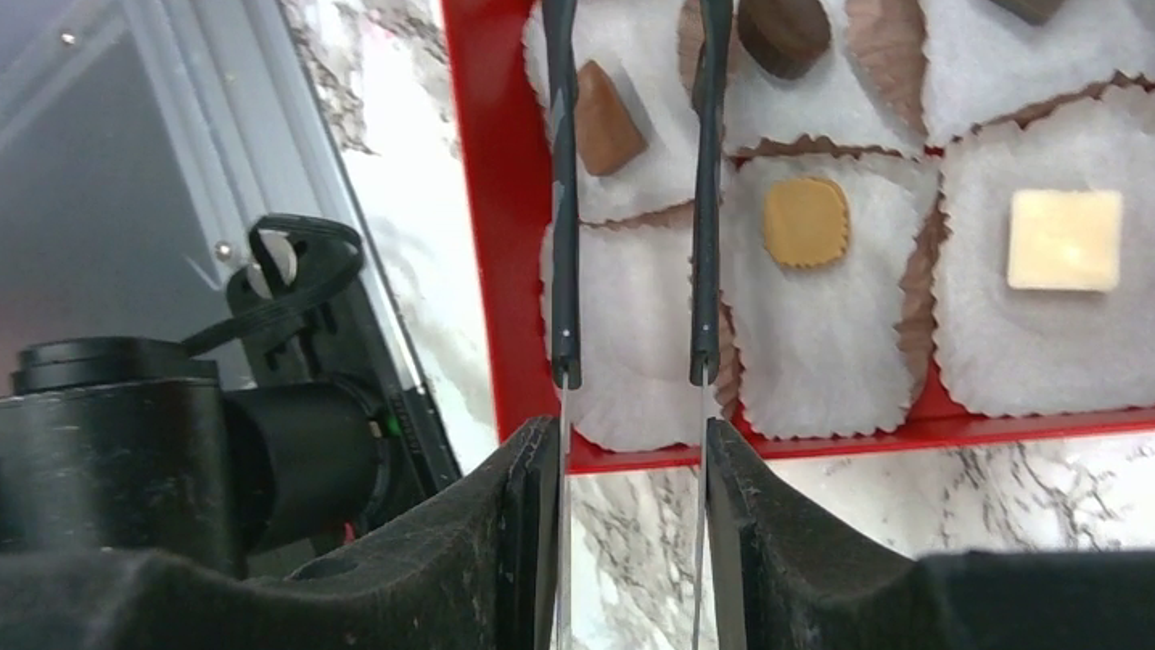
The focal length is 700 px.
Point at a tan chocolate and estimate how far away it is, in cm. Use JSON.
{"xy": [808, 221], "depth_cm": 21.4}
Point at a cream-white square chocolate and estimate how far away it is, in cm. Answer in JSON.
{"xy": [1065, 242], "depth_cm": 18.8}
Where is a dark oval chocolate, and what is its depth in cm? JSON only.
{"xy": [782, 18], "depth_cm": 21.8}
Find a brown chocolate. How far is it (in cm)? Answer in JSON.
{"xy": [604, 119], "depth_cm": 23.7}
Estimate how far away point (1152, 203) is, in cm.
18.6
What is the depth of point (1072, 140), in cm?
19.2
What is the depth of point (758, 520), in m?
0.088
